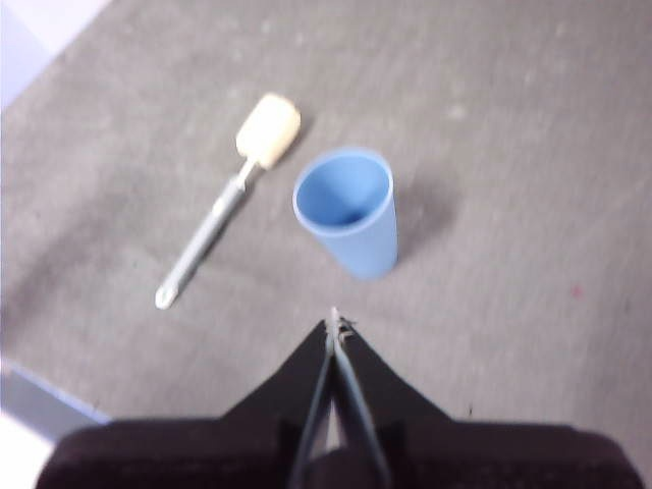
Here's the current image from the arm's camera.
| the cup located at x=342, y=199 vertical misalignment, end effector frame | Down by 4.3 centimetres. |
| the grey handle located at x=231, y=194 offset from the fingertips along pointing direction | 38.9 centimetres. |
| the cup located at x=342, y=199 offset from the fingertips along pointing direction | 29.3 centimetres. |
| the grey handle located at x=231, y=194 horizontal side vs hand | Left. |
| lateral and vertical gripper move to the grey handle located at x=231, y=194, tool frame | Left by 11.5 centimetres, down by 6.4 centimetres. |
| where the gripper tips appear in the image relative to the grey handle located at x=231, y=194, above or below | Below. |
